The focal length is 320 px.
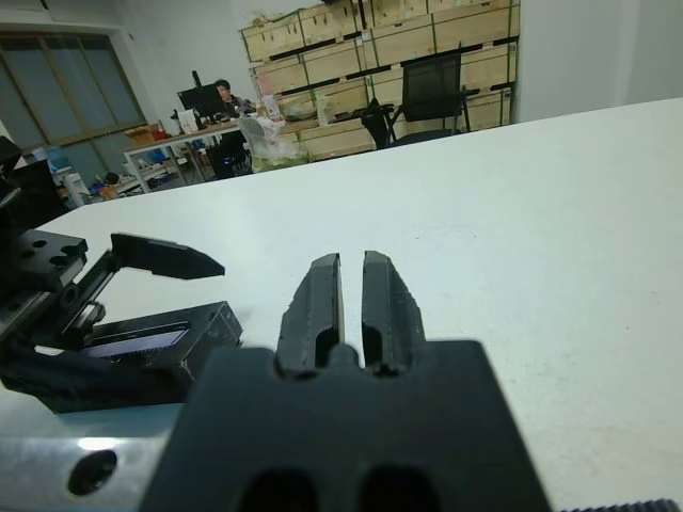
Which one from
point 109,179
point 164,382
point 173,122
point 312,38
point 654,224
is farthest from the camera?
point 109,179

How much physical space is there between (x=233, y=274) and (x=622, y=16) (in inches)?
105.33

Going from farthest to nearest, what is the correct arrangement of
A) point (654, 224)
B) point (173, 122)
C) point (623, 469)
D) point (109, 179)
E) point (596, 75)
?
point (109, 179), point (173, 122), point (596, 75), point (654, 224), point (623, 469)

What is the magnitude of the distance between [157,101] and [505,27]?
161.98 inches

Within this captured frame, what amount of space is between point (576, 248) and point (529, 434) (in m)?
0.156

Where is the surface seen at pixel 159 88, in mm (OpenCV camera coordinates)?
(-2440, -2351, 3966)

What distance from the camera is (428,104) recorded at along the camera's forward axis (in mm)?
2075

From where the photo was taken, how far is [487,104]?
2.245 meters

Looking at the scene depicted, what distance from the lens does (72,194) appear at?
2806 millimetres

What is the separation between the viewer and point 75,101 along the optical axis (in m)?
3.540

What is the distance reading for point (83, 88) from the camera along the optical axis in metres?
3.627

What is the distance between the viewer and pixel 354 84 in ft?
8.128

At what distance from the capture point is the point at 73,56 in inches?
138.59

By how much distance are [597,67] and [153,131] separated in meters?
3.482

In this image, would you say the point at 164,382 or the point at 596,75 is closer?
the point at 164,382

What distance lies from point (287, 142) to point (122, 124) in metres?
3.049

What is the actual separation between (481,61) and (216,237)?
2.461 metres

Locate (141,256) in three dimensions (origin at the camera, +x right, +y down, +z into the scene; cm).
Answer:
(-15.1, -1.2, 22.7)

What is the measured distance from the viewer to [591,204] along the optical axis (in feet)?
0.894

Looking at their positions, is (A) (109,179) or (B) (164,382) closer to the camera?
(B) (164,382)

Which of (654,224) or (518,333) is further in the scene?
(654,224)

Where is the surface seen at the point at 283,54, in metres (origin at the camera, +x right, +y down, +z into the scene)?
(-0.547, -1.729, 2.491)

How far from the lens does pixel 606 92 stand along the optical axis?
1.943m
